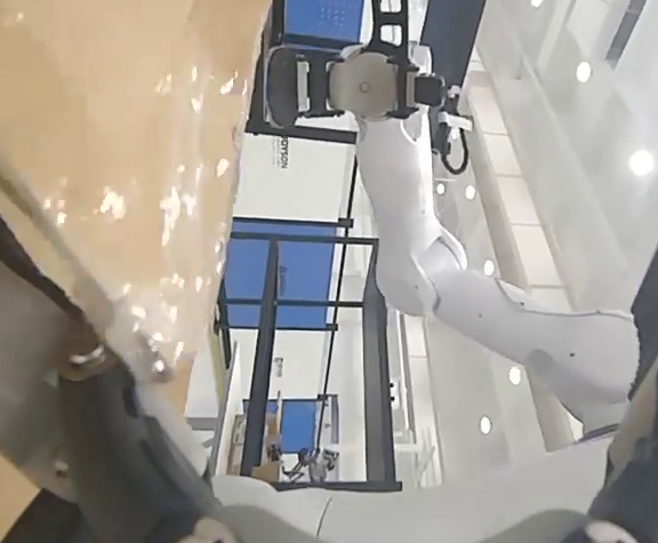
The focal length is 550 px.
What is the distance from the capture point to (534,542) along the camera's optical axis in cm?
6.3

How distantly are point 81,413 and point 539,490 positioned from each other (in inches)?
19.90

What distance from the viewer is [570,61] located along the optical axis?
5.20 metres

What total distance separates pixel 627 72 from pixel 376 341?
186.36 inches

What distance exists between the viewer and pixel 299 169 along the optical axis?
374.4 cm

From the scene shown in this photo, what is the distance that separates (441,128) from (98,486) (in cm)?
48.1

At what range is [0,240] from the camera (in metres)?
0.10

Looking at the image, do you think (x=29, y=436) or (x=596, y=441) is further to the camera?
(x=596, y=441)

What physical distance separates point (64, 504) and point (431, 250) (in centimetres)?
58.7

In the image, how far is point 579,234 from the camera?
17.905 feet

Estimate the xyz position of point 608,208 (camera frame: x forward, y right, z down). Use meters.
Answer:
(5.282, 2.862, -0.618)

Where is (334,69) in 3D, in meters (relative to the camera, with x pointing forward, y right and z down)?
(0.428, 0.003, -0.162)

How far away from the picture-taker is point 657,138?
464.8 centimetres

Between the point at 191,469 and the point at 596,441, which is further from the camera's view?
the point at 596,441

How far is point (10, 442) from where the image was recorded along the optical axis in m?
0.09

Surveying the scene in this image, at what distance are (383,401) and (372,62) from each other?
1250mm

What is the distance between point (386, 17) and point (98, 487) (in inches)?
18.57

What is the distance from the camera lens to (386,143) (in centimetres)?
57.2

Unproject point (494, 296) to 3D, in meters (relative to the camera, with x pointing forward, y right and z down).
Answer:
(0.660, 0.201, 0.032)

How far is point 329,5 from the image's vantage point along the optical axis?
297.0 centimetres
